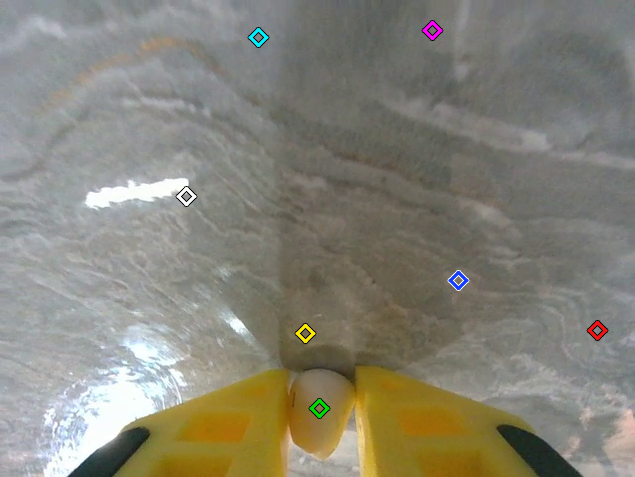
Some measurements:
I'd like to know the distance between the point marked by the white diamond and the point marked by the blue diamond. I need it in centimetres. Straight line: 5 cm.
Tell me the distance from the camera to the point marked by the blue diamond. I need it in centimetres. It's 7 cm away.
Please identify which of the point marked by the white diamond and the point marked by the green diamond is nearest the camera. Pretty sure it's the point marked by the white diamond.
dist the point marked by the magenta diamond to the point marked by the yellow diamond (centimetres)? They're about 6 cm apart.
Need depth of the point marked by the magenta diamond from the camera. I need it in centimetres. Around 5 cm.
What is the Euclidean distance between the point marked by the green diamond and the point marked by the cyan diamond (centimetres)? Straight line: 7 cm.
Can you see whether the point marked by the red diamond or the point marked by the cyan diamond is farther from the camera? The point marked by the red diamond, by depth.
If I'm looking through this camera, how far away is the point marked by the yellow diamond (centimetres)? About 8 cm from the camera.
